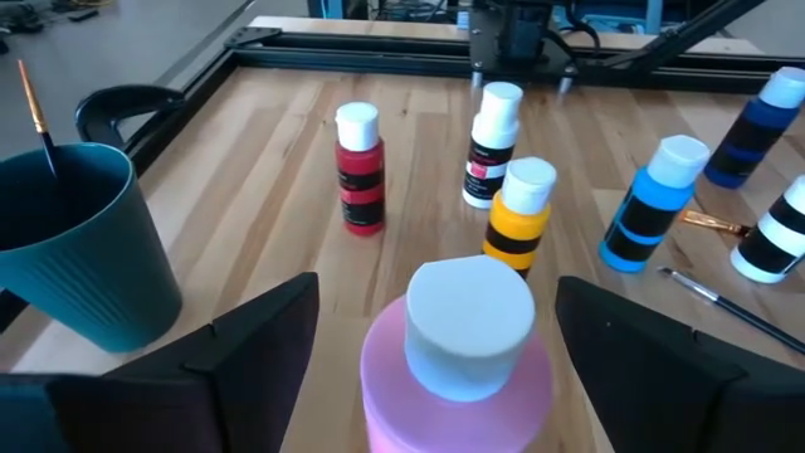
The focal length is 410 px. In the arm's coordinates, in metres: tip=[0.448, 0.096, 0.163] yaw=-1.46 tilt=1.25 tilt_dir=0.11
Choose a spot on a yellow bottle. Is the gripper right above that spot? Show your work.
Yellow bottle: pixel (521, 208)
Where the gripper would land: (442, 300)
Gap right in the picture ≈ 0.053 m
Gap up in the picture ≈ 0.110 m
Picture right, in the arm's axes = (cos(yaw), sin(yaw)) = (cos(-1.46), sin(-1.46)) = (0.111, -0.994)
Picture up, in the arm's axes = (-sin(yaw), cos(yaw)) = (0.994, 0.111)
Move = gap right × picture right + gap up × picture up = 0.053 × (0.111, -0.994) + 0.110 × (0.994, 0.111) = (0.115, -0.040) m
Target = tip + move = (0.448, 0.096) + (0.115, -0.040) = (0.563, 0.056) m
Length of the move = √(0.115² + (-0.040)²) = 0.122 m
Lined up (within 0.02 m)? 0.122 ≥ 0.02, so no
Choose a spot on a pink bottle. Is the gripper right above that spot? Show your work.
Pink bottle: pixel (454, 352)
Where the gripper would land: (442, 300)
Gap right in the picture ≈ 0.000 m
Gap up in the picture ≈ -0.025 m
Picture right, in the arm's axes = (cos(yaw), sin(yaw)) = (cos(-1.46), sin(-1.46)) = (0.111, -0.994)
Picture up, in the arm's axes = (-sin(yaw), cos(yaw)) = (0.994, 0.111)
Move = gap right × picture right + gap up × picture up = 0.000 × (0.111, -0.994) + (-0.025) × (0.994, 0.111) = (-0.025, -0.003) m
Target = tip + move = (0.448, 0.096) + (-0.025, -0.003) = (0.423, 0.093) m
Length of the move = √((-0.025)² + (-0.003)²) = 0.025 m
Lined up (within 0.02 m)? 0.025 ≥ 0.02, so no
